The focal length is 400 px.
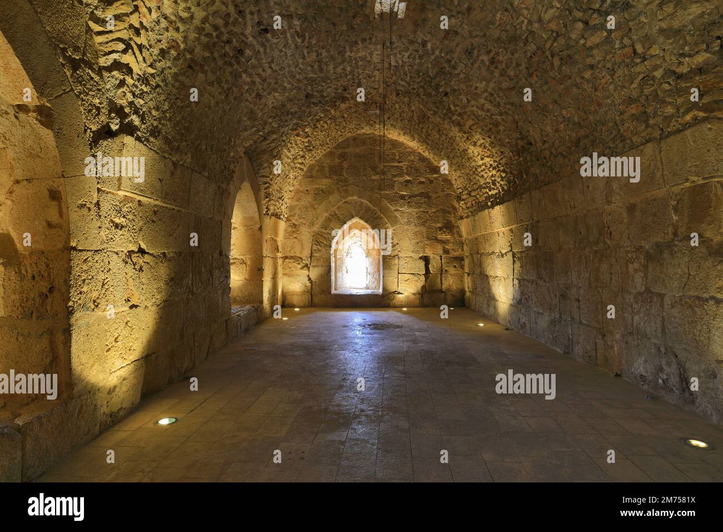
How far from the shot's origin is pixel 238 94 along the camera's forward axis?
4848 mm

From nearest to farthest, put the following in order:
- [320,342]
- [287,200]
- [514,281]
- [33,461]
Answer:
[33,461], [320,342], [514,281], [287,200]

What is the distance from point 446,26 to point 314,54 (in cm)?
176

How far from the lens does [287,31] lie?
4660mm

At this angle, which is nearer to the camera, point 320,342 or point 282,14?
point 282,14

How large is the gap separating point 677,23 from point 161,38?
3.95 m

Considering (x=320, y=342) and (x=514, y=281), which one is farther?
(x=514, y=281)

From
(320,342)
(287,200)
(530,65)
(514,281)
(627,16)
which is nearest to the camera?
(627,16)

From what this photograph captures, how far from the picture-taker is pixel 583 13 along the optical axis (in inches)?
134

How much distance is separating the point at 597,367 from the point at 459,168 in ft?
17.0

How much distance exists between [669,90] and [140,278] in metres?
4.54

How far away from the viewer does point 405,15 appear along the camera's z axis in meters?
4.70

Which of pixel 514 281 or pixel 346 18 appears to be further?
pixel 514 281

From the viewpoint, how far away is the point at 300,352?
5.12 m

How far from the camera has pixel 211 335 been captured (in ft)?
16.3

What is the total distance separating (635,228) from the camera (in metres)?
3.79

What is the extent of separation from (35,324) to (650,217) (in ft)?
15.9

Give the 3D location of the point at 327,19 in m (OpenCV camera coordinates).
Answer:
(-0.40, -2.92, 4.73)

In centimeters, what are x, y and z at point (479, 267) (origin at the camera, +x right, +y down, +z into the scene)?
(253, 3, 859)

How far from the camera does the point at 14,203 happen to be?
2.56 m

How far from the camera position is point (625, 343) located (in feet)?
13.0

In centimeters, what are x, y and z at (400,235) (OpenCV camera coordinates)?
(94, -73, 961)
